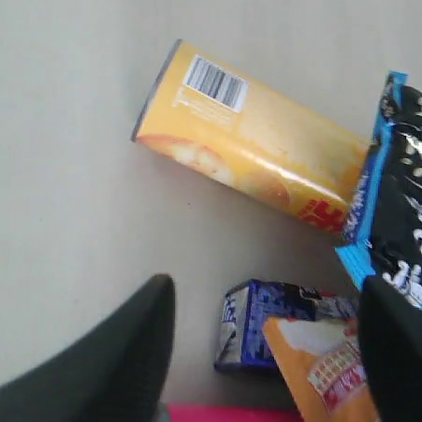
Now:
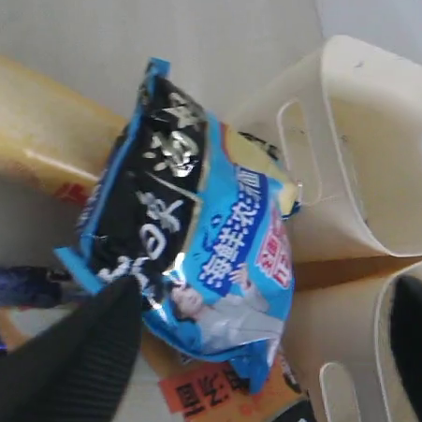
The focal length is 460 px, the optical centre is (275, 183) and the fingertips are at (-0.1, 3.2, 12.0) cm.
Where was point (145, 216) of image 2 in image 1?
[417, 220]
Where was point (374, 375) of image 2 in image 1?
out of view
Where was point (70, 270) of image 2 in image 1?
[350, 272]
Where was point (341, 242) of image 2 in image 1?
out of view
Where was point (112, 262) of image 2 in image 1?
[392, 267]
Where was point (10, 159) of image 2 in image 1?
[268, 175]
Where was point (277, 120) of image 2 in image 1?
out of view
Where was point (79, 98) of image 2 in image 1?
[320, 118]
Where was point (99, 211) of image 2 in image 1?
[370, 214]
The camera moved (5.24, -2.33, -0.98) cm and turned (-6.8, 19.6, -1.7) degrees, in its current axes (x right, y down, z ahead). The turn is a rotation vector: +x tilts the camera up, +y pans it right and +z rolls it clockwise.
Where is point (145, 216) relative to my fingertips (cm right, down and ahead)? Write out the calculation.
Match in image 1: (417, 220)
Lens distortion: small
With the camera's turn undone = (417, 220) rotated by (6.8, -19.6, 1.7) degrees = (255, 166)
Shift in x = 255 - 145 = 110 px
Pixels from centre = 255 - 275 = -20 px
Depth = (focal length * move right - pixels from centre * move ahead) / shift = (460 * 5.24 - (-20) * (-0.98)) / 110 = (2410.4 - 19.6) / 110 = 2390.8 / 110 = 21.7 cm
Right of the camera = (x - centre x) * depth / focal length = (145 - 275) * 21.7 / 460 = -6.1 cm
Down from the camera = (y - centre y) * depth / focal length = (216 - 183) * 21.7 / 460 = 1.6 cm
Offset = (right, down, depth) - fingertips = (-6.1, 1.6, 21.7) - (-0.1, 3.2, 12.0) = (-6.0, -1.6, 9.7) cm
Would closing now pinch that exact spot? no
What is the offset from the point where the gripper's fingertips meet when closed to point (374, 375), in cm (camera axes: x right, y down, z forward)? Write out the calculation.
Match in image 1: out of view, so can't triangulate
Depth by eye: about 28.3 cm
Right of the camera = (x - centre x) * depth / focal length = (374 - 275) * 28.3 / 460 = 6.1 cm
Down from the camera = (y - centre y) * depth / focal length = (375 - 183) * 28.3 / 460 = 11.8 cm
Offset = (right, down, depth) - fingertips = (6.1, 11.8, 28.3) - (-0.1, 3.2, 12.0) = (6.2, 8.6, 16.3) cm
Would closing now pinch that exact spot? no
